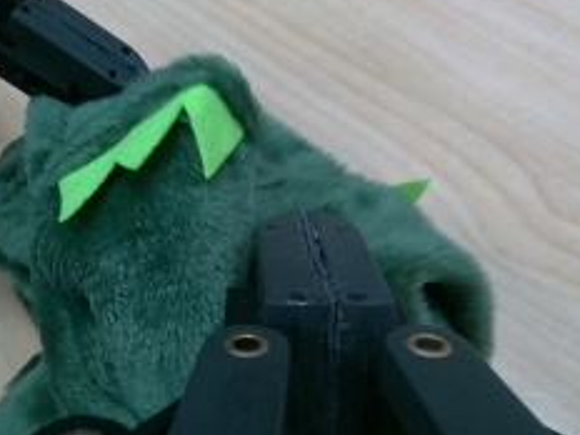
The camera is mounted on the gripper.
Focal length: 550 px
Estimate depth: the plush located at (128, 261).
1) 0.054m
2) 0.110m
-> 2
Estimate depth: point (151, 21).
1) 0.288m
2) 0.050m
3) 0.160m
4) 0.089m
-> 1
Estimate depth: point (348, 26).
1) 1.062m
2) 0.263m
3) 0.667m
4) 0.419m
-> 2
